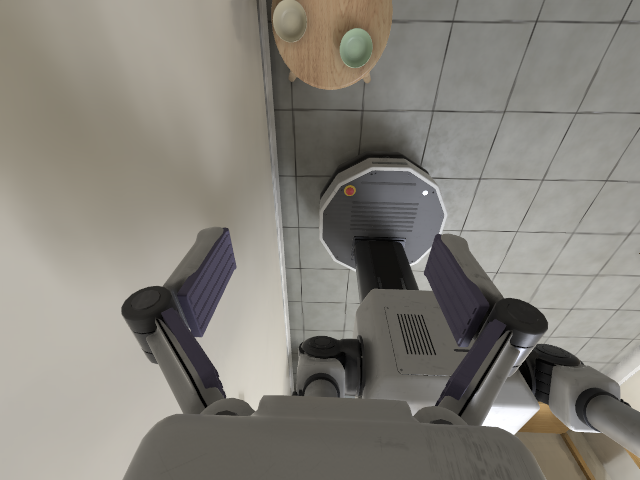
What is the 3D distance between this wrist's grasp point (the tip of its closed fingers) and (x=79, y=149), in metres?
0.300

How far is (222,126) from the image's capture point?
649mm

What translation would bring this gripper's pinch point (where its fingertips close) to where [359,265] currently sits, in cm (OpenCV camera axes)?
(15.6, 9.9, 98.3)

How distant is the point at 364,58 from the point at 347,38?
6.0cm

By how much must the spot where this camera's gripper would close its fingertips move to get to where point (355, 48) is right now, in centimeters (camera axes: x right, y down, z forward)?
(8.3, -48.2, 54.8)

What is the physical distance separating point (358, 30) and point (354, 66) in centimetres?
7.2

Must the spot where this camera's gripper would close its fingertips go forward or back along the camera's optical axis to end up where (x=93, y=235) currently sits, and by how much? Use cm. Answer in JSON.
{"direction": "forward", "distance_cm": 16.0}

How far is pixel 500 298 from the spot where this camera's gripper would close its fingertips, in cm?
7.2

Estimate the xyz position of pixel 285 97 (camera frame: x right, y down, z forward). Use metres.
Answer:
(-0.146, -0.602, 1.160)

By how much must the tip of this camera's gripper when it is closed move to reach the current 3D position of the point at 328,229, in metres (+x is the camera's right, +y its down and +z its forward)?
(0.033, -0.052, 1.094)

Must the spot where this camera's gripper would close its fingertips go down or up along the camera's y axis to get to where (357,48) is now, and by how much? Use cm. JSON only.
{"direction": "up", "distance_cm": 48.2}

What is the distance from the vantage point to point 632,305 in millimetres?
1797

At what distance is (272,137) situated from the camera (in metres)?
1.176

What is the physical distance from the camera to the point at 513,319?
0.086 meters

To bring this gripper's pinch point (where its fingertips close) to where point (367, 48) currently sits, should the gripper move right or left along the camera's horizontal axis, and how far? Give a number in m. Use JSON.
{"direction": "right", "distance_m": 0.112}

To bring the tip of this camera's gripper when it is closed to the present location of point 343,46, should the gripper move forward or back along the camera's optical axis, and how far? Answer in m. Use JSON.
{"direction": "forward", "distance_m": 0.540}

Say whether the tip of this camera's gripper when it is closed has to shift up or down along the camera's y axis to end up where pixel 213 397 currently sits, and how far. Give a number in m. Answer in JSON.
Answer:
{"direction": "down", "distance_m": 0.037}

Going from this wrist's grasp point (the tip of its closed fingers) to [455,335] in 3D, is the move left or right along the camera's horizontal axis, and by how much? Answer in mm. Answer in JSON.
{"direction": "right", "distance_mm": 47}

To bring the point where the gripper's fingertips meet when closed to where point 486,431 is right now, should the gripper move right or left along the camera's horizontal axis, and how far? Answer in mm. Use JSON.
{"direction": "right", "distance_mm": 25}

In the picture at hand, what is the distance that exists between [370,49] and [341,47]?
0.231ft
